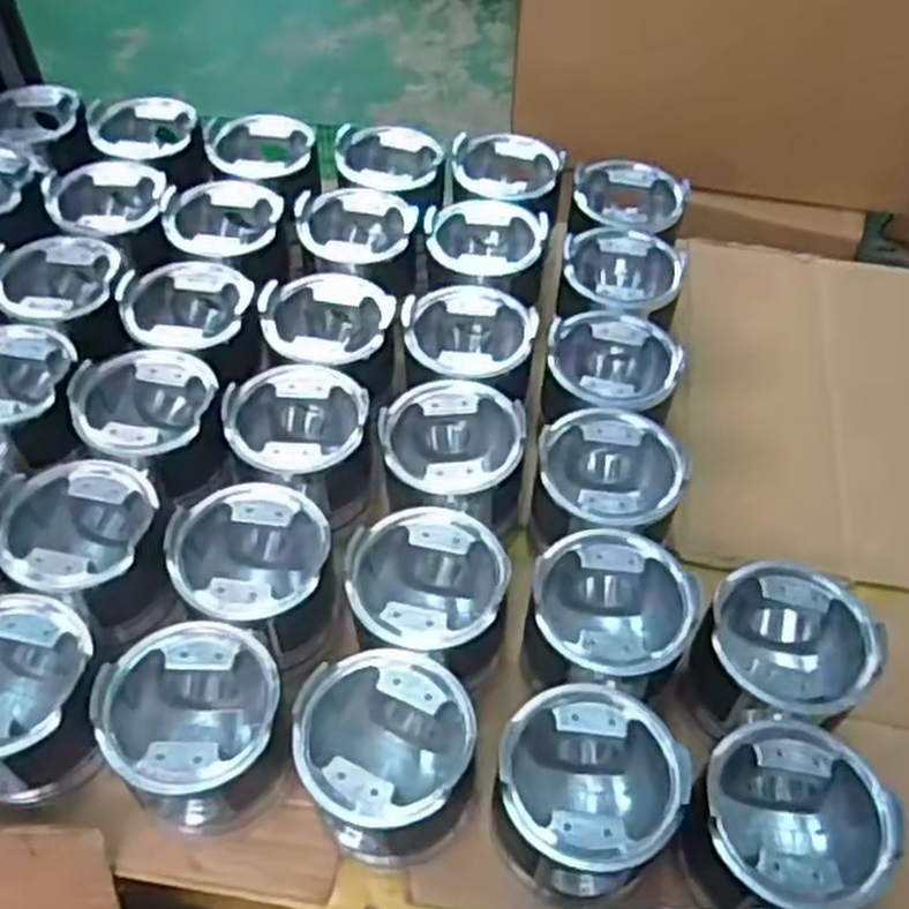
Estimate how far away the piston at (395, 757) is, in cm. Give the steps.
Edge pixels: (384, 648), (384, 865)
Physical span ≈ 12.5 cm
Span in pixels = 865 - 648 = 217 px
Focal length ≈ 920 px
Depth = focal length · physical span / span in pixels = 920 · 12.5 / 217 = 53.0 cm
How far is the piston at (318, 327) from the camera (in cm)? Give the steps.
Edge pixels: (258, 312), (396, 312)
Physical span ≈ 10.8 cm
Span in pixels = 396 - 258 = 138 px
Depth = focal length · physical span / span in pixels = 920 · 10.8 / 138 = 72.0 cm
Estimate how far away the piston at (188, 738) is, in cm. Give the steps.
Edge pixels: (188, 621), (189, 831)
Physical span ≈ 12.5 cm
Span in pixels = √((189 - 188)² + (831 - 621)²) = 210 px
Depth = focal length · physical span / span in pixels = 920 · 12.5 / 210 = 54.8 cm
